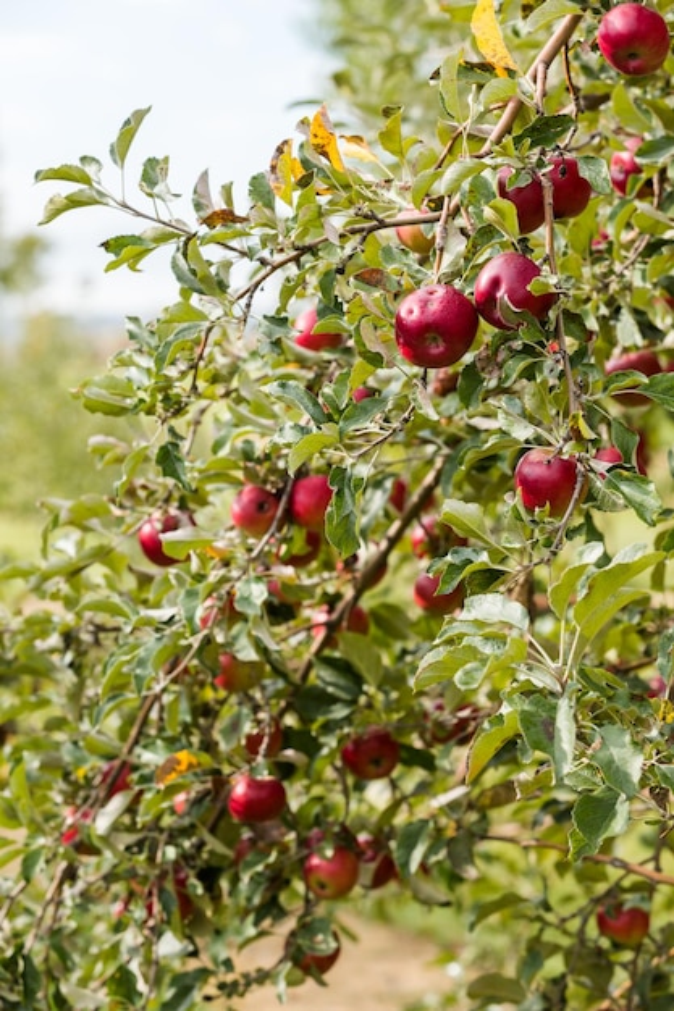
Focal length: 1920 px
Give me the depth of the ripe red apple at <435, 325>. No need to be exact.
5 ft.
checking depth order, the spot at pixel <362, 864> or the green leaf at <613, 588> nearer the camera?
[A] the green leaf at <613, 588> [B] the spot at pixel <362, 864>
[A] the green leaf at <613, 588>
Nearer to camera: the spot at pixel <346, 512>, or the spot at pixel <101, 640>?
[A] the spot at pixel <346, 512> [B] the spot at pixel <101, 640>
[A] the spot at pixel <346, 512>
What's the depth of the yellow leaf at <325, 139> in this frame?
[A] 3 ft [B] 5 ft [C] 2 ft [D] 1 ft
[B] 5 ft
How far away from the viewer does the spot at pixel <484, 236> sit?
[A] 3 ft [B] 5 ft
[B] 5 ft
